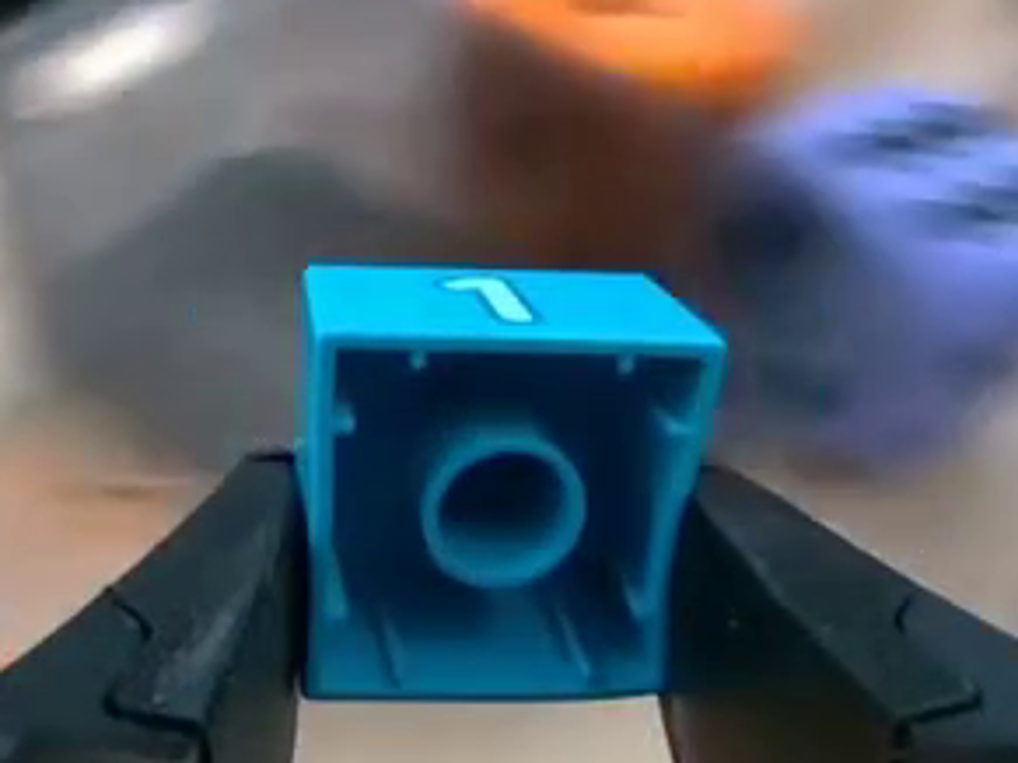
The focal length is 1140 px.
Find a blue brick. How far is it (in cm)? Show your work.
Pixel: (509, 477)
Opposite edges: (295, 481), (697, 481)
Span in the image = 697 - 295 = 402 px
Real span ~ 3.2 cm
Distance from the camera = focal length * real span / span in the image = 1140 * 3.2 / 402 = 9.1 cm
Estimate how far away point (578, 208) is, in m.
0.337
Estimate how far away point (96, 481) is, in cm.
28.6
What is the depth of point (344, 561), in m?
0.095
